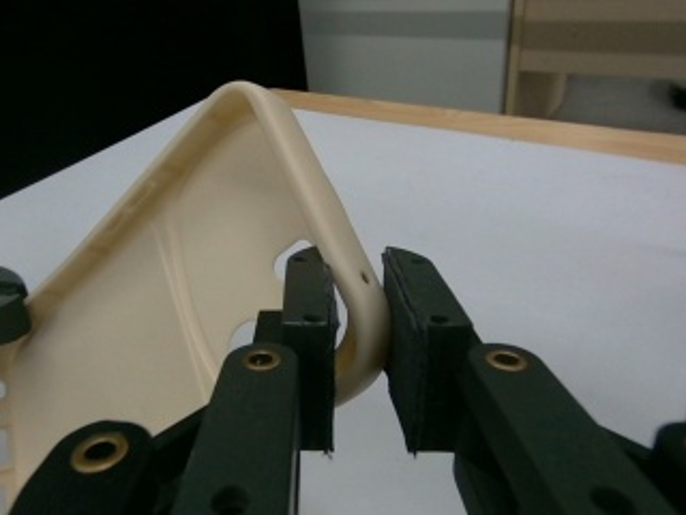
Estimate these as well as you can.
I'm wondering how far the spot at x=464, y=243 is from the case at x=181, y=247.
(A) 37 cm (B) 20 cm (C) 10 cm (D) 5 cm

(B)

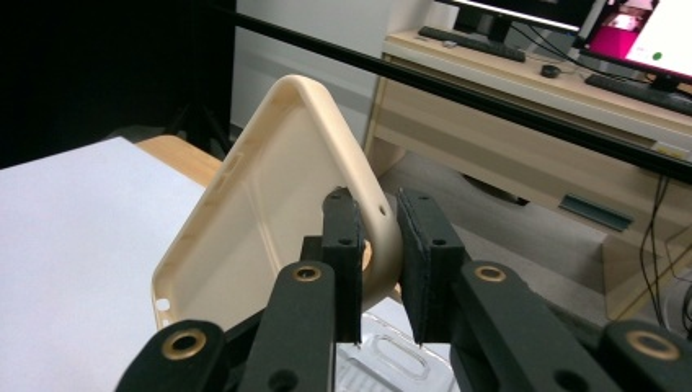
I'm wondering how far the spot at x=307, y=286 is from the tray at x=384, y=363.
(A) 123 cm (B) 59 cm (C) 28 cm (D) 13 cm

(C)

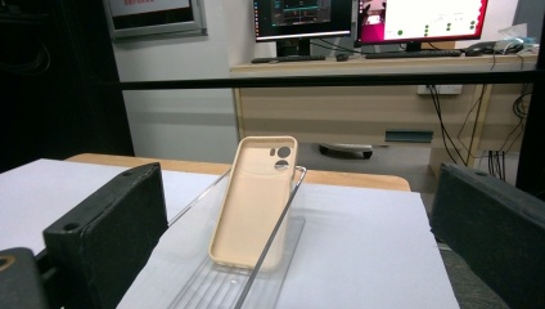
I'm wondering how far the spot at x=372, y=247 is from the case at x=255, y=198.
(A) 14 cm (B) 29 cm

(A)

